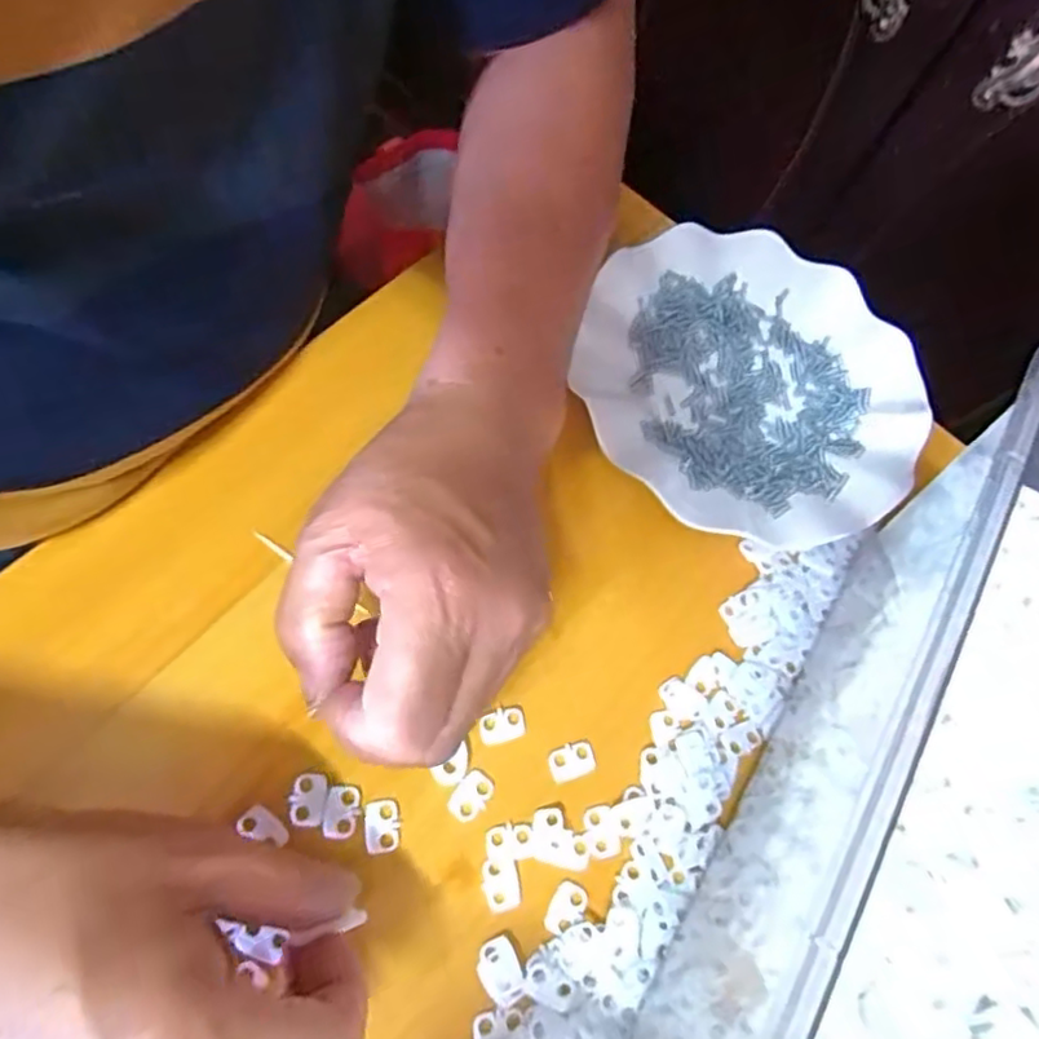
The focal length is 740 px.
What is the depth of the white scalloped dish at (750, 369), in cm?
38.3
